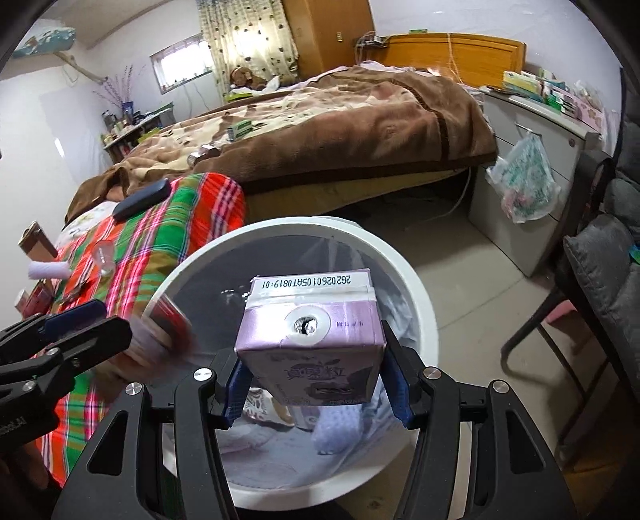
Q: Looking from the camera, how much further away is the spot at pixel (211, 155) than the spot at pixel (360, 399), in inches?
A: 22.2 inches.
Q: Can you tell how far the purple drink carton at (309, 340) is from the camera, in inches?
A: 3.1 inches.
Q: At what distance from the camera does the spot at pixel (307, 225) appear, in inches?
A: 8.9 inches.
